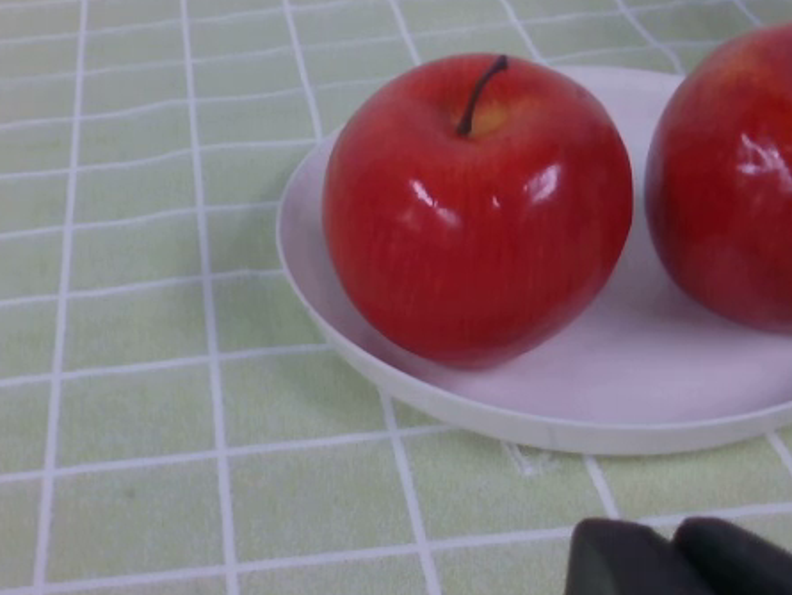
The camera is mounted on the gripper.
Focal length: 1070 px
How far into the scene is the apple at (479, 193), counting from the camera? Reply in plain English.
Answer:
Depth: 261 mm.
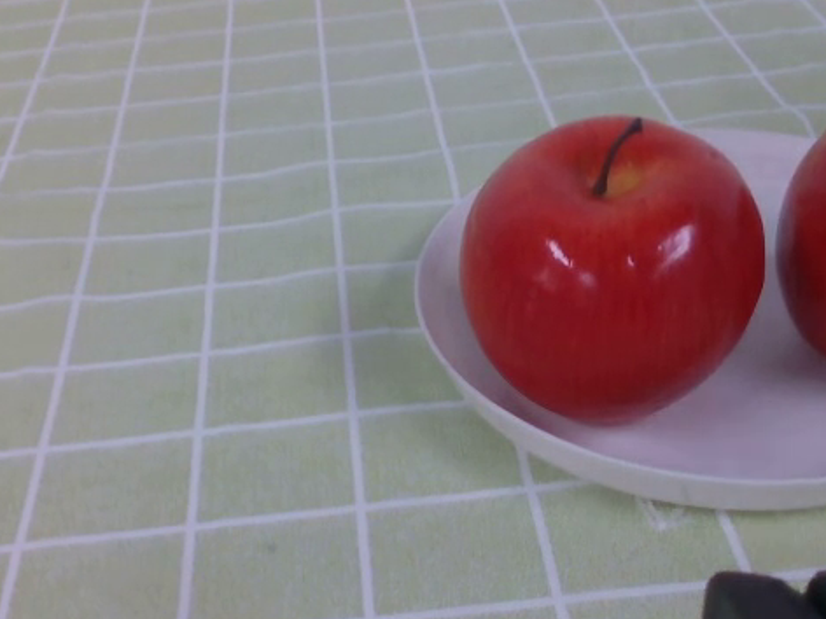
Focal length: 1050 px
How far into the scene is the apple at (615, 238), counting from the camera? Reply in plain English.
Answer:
Depth: 262 mm.
